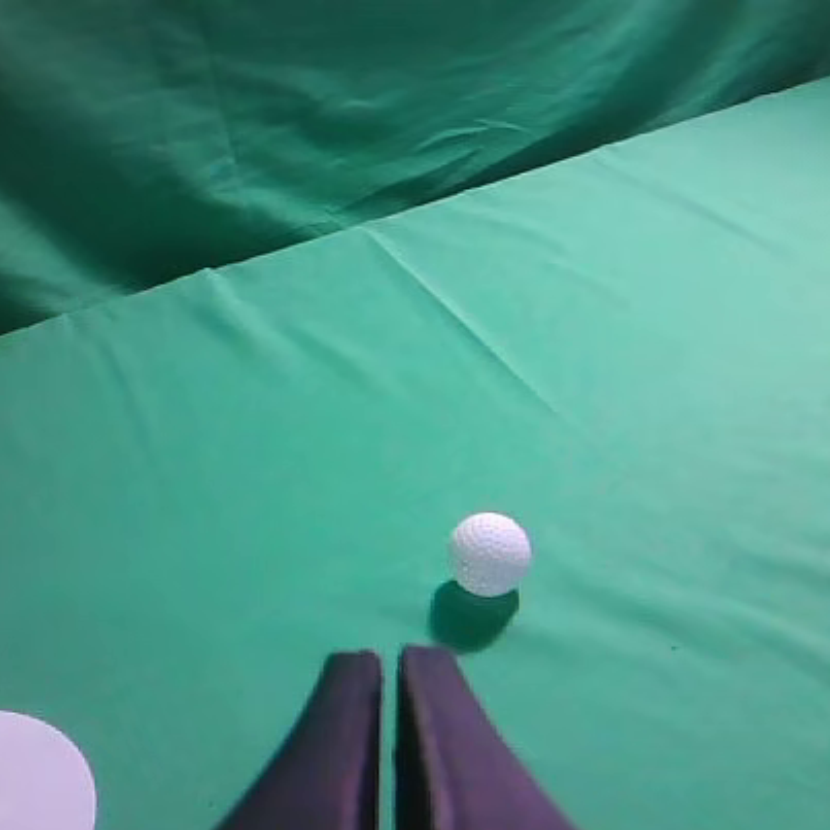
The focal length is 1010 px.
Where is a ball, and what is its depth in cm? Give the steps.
Location: (491, 546)
Edge pixels: (490, 513), (490, 596)
Size in the image = 596 - 513 = 83 px
True size ≈ 3.8 cm
Distance = focal length * true size / size in the image = 1010 * 3.8 / 83 = 46.2 cm
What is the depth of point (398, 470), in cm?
56.9
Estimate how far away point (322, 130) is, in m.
0.80
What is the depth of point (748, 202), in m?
0.77
